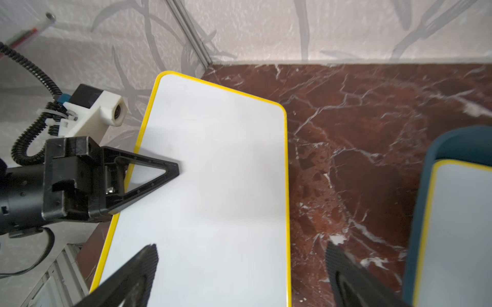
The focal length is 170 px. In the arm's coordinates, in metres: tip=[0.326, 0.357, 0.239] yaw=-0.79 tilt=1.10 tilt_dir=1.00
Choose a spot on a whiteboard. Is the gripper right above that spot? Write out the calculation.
Whiteboard: at (214, 218)
Spot straight below the gripper: (291, 268)
Offset right in the image: about -0.076 m
Offset up in the image: about 0.047 m
Image right, in the arm's axes = (cos(yaw), sin(yaw)) = (cos(-0.79), sin(-0.79)) = (0.704, -0.710)
Image up, in the arm's axes = (-sin(yaw), cos(yaw)) = (0.710, 0.704)
Move = offset right * image right + offset up * image up = -0.076 * (0.704, -0.710) + 0.047 * (0.710, 0.704) = (-0.020, 0.087) m
New position = tip + move = (0.326, 0.357) + (-0.020, 0.087) = (0.306, 0.444) m
Length of the move = sqrt((-0.020)^2 + 0.087^2) = 0.089 m
Lined up (within 0.02 m)? 0.089 >= 0.02, so no
